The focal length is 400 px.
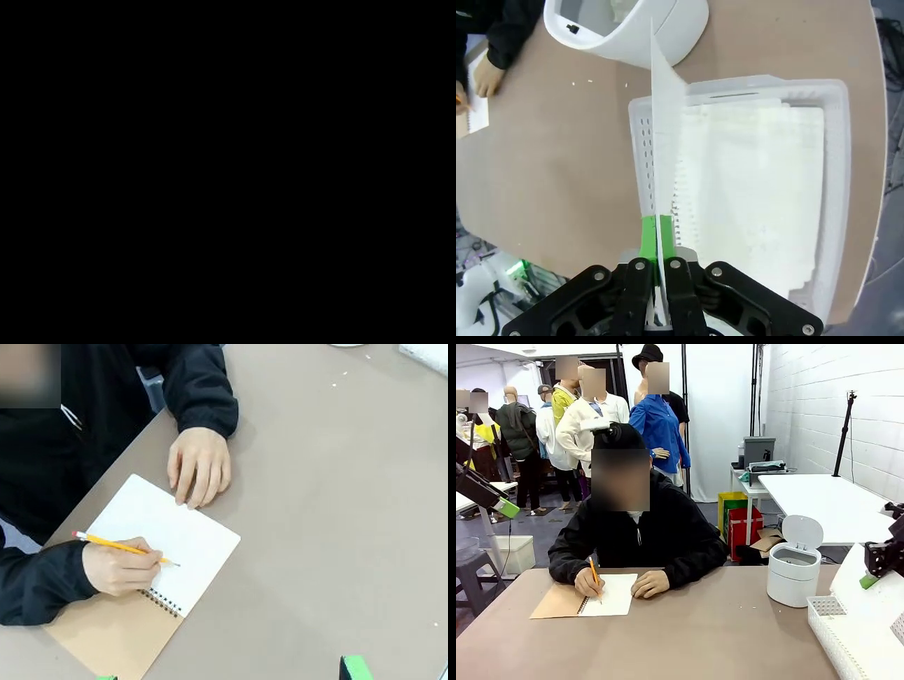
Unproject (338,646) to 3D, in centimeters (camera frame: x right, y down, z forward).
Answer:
(15.5, 17.5, 50.0)

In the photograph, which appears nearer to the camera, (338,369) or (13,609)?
(13,609)

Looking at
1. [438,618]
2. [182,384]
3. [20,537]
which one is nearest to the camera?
[438,618]

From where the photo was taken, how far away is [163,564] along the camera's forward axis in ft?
1.862

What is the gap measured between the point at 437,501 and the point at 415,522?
0.183 ft

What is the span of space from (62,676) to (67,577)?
0.509 ft

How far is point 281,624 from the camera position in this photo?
519 millimetres

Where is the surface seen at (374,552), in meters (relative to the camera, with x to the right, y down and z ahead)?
(0.216, 0.055, 0.546)

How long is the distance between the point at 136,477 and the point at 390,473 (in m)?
0.403

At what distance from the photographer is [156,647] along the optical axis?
0.520m

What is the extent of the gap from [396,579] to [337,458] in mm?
205

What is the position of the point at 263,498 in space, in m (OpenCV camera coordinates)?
(0.059, -0.020, 0.595)

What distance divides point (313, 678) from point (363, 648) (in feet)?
0.258

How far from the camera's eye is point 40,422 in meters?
0.547

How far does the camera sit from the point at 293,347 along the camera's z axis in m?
0.714

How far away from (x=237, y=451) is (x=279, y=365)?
20.2 centimetres

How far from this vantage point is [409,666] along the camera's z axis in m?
0.477

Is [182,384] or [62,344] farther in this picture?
[182,384]

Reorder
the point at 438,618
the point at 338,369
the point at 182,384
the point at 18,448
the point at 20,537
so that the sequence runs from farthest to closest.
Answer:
the point at 20,537
the point at 338,369
the point at 182,384
the point at 18,448
the point at 438,618

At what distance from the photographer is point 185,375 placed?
630 mm

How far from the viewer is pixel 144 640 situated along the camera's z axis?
526mm

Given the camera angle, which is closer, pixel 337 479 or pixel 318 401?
pixel 337 479

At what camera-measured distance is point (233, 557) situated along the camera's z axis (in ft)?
1.848
